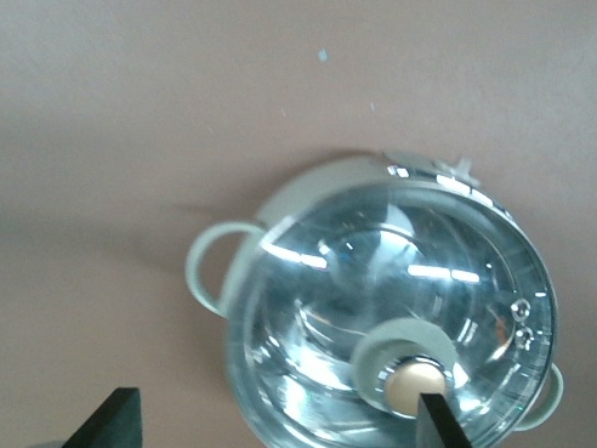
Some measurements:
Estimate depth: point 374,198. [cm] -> 30.8 cm from the camera.
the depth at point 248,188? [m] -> 0.436 m, roughly.
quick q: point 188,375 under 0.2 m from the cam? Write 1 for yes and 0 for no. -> 0
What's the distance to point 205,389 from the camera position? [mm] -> About 481 mm from the camera.
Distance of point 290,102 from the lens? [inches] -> Close to 16.5 in.
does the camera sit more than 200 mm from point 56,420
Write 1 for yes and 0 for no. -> 1
